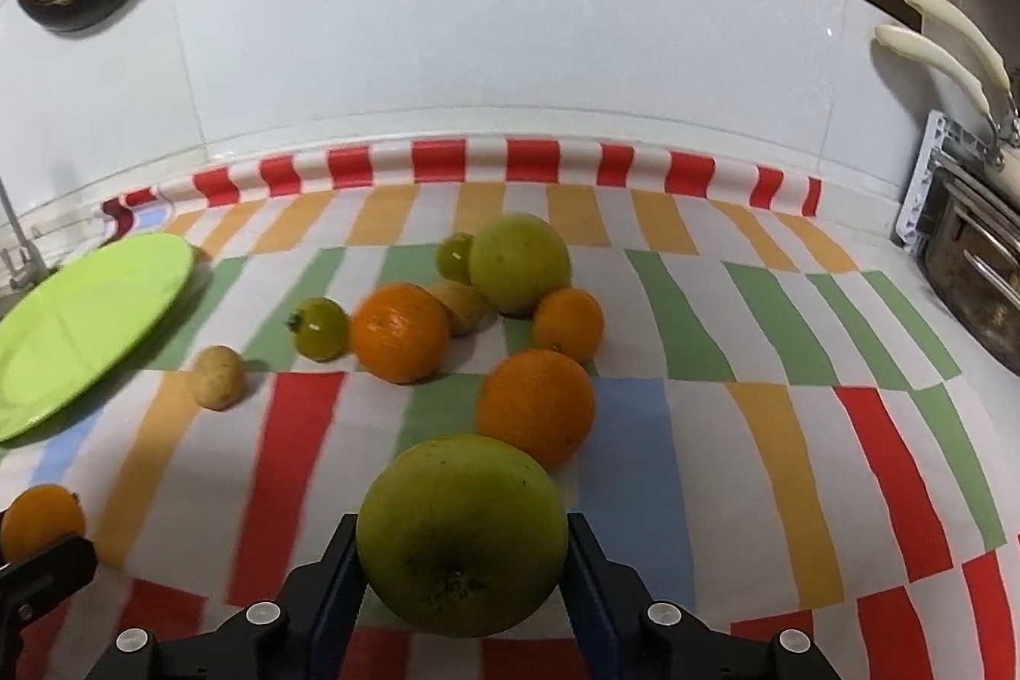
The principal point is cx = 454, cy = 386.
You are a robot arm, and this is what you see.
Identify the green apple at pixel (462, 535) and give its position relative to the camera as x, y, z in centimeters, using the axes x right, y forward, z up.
0.0, 9.0, -2.7
